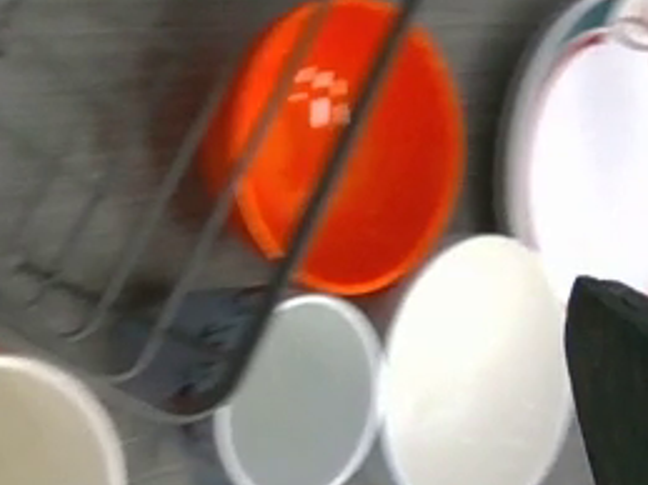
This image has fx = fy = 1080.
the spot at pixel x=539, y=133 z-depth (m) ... 0.539
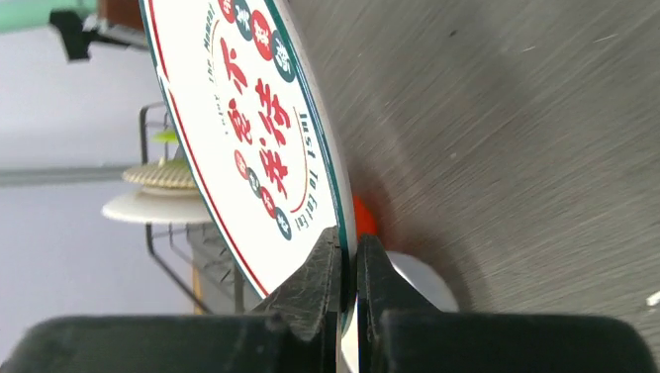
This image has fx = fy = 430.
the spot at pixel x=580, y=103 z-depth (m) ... 0.249
